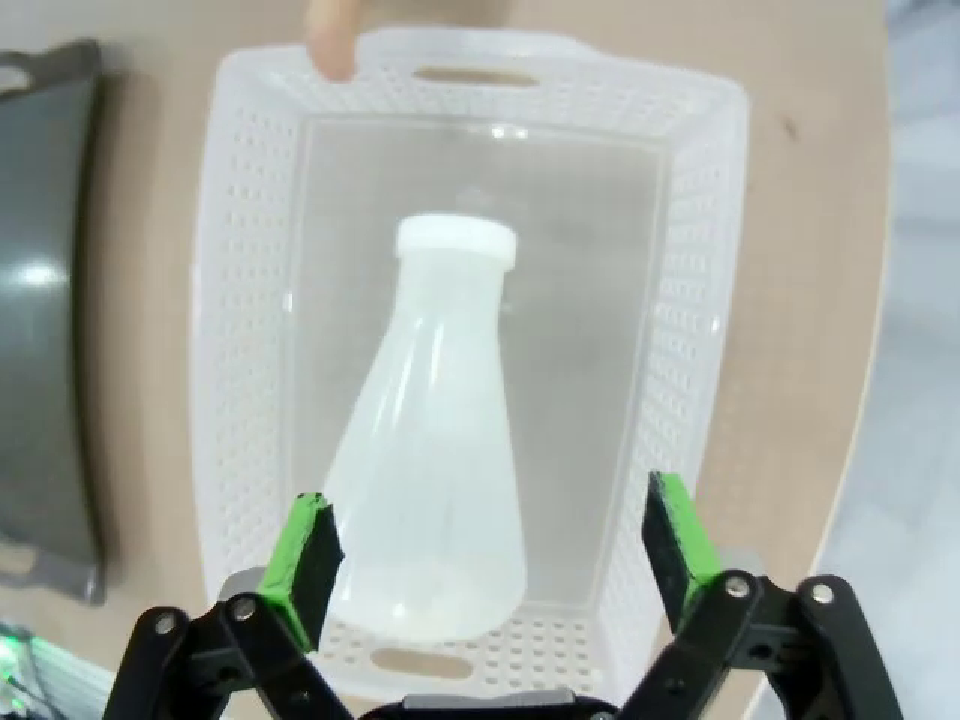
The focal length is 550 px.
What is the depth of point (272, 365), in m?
0.276
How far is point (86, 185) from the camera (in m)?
0.272
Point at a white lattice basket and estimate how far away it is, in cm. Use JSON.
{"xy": [608, 158], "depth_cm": 25.4}
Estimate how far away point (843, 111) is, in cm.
23.6
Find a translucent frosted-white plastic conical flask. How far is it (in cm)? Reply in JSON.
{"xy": [422, 480], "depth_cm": 21.2}
